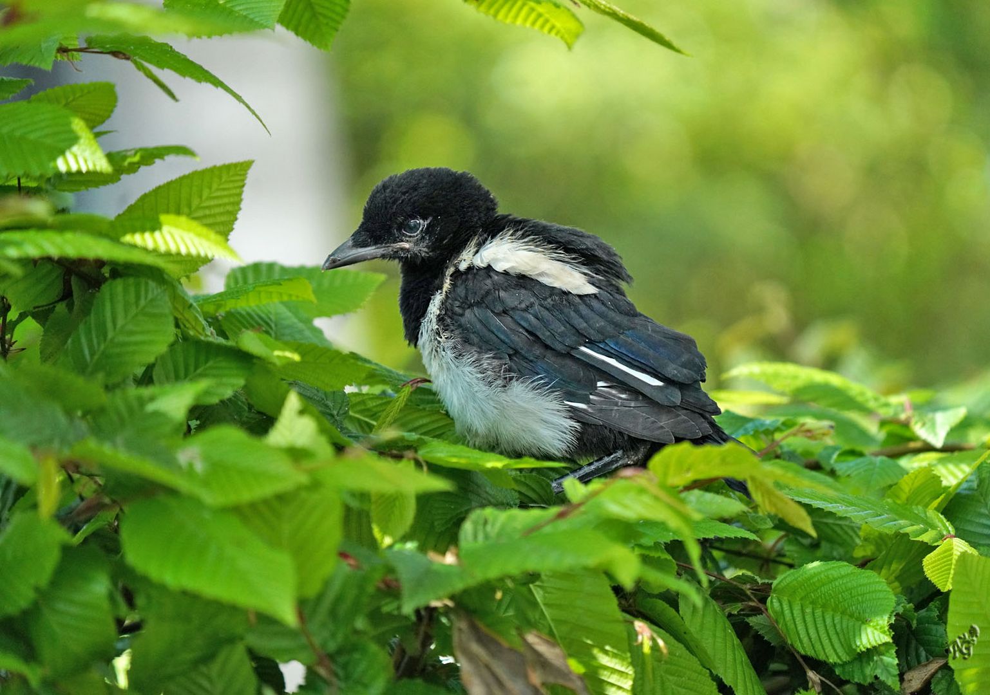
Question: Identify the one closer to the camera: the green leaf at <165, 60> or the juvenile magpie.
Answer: The green leaf

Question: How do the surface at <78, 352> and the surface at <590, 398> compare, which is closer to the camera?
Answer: The surface at <78, 352>

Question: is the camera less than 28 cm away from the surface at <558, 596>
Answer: Nope

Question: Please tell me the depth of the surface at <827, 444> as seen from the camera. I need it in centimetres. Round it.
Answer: 67 cm

